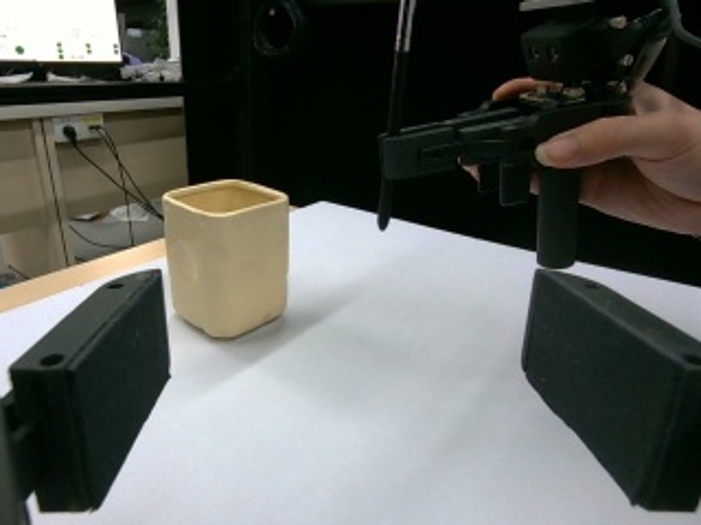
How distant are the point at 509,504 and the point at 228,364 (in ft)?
0.670

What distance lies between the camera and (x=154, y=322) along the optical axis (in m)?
0.090

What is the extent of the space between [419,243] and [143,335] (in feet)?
1.767

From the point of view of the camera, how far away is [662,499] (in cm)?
7.4

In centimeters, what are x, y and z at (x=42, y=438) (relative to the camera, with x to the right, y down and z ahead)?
(-4.3, 2.5, 6.2)

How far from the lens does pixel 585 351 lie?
0.287 ft

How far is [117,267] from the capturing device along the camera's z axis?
1.753 feet

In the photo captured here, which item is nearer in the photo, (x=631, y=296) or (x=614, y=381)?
(x=614, y=381)

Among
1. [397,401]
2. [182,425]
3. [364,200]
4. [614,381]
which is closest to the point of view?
[614,381]

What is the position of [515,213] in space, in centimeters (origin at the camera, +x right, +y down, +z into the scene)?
(36.3, -11.0, 109.1)

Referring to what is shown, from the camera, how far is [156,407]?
299 millimetres

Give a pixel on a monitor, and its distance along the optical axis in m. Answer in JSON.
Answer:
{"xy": [27, 29], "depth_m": 1.553}

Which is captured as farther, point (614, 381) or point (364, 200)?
point (364, 200)

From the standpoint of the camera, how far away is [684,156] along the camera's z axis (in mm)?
256

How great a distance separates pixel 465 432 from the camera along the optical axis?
30.7 centimetres

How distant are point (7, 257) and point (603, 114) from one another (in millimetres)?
2196

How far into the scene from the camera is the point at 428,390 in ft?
1.125

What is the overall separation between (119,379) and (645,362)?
0.082 meters

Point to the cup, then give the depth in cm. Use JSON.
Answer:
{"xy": [228, 257], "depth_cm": 34.1}

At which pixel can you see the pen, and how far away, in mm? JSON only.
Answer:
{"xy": [393, 112], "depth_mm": 270}
